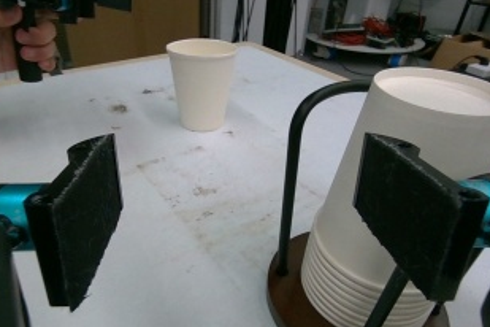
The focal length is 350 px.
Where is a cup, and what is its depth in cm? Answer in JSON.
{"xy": [200, 56], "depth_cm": 35.1}
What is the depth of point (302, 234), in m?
0.258
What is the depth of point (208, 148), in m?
0.377
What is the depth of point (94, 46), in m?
1.698
